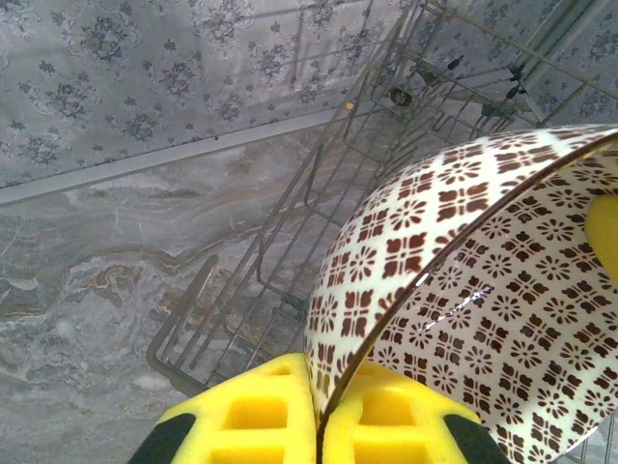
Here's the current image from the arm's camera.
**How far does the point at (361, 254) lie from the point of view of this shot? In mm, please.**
About 73 millimetres.

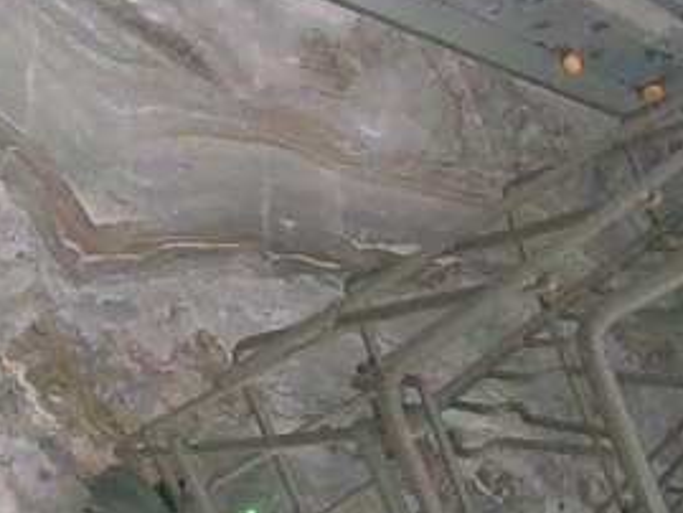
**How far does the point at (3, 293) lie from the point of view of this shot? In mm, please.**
About 321 millimetres.

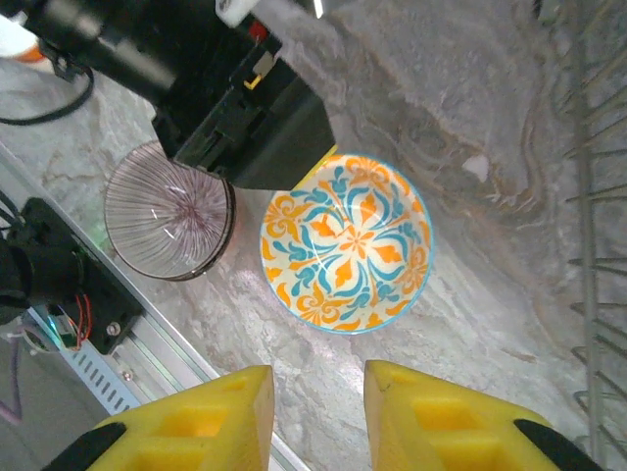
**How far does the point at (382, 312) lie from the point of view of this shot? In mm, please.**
About 252 millimetres.

